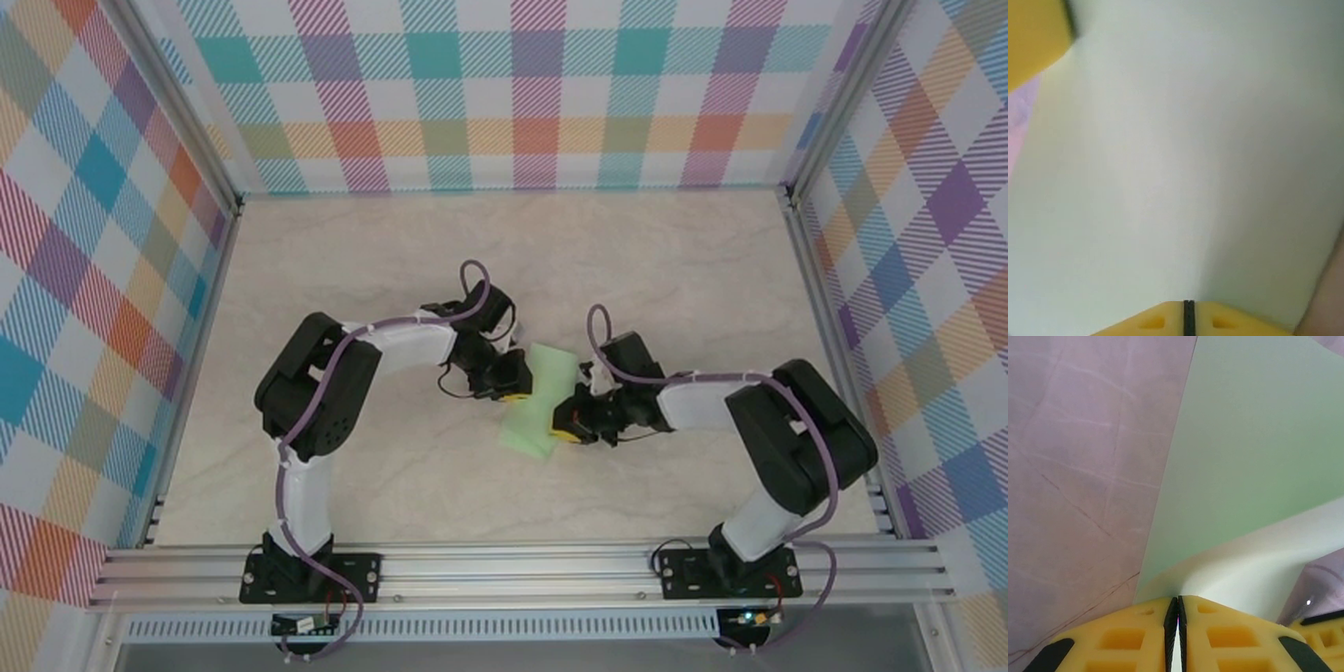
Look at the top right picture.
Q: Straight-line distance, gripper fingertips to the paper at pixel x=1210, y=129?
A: 47 millimeters.
